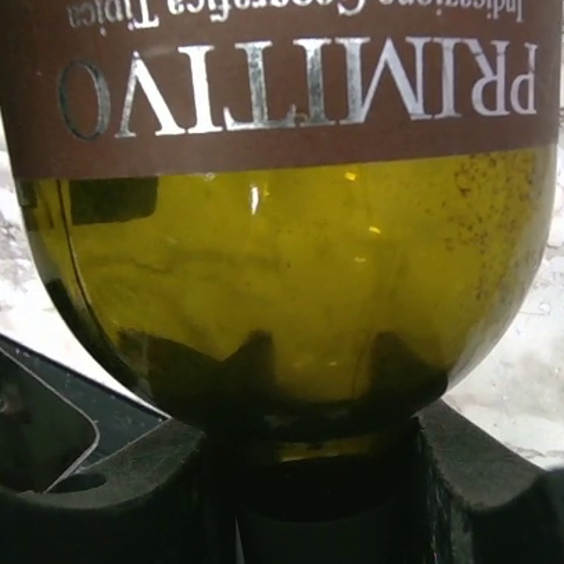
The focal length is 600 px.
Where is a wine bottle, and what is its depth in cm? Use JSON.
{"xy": [280, 117], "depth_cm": 6.7}
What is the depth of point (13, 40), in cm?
7.5
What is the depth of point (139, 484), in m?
0.073
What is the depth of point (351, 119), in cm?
6.9
